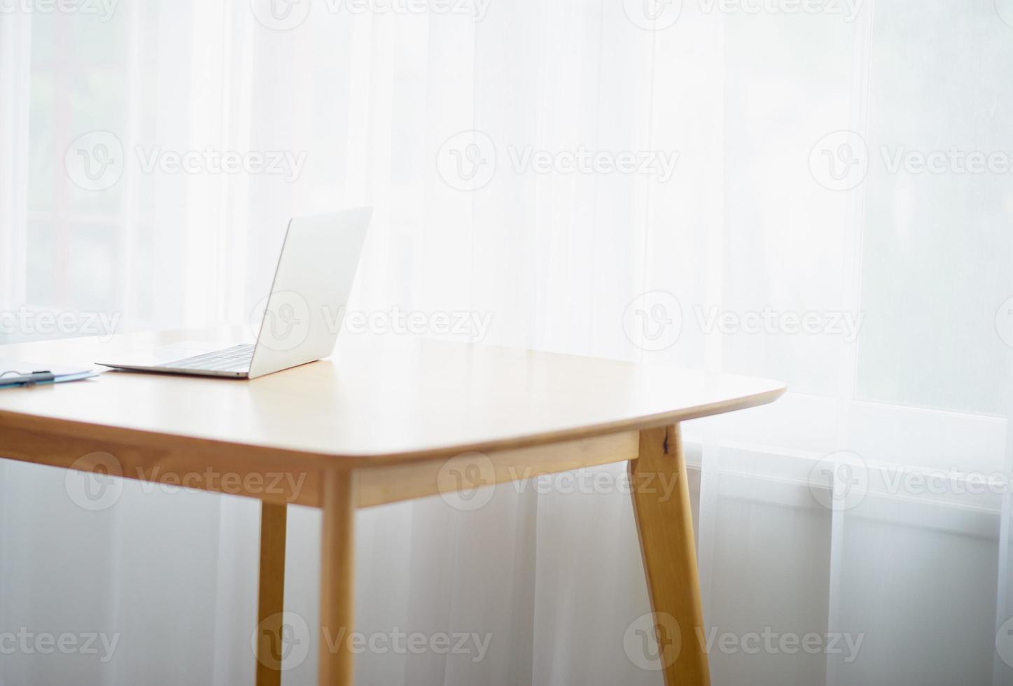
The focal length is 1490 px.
Work out how far the wooden table leg located at <670, 554> is from the camera's viewpoint. Give it in m. Return JSON.
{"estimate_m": 2.06}

Find the true width of the wooden table leg located at <670, 554>. Give it in m. Return JSON.
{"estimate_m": 0.07}

please estimate depth for the laptop keyboard located at <217, 361>
Give it in m. Return JSON.
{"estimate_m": 2.02}

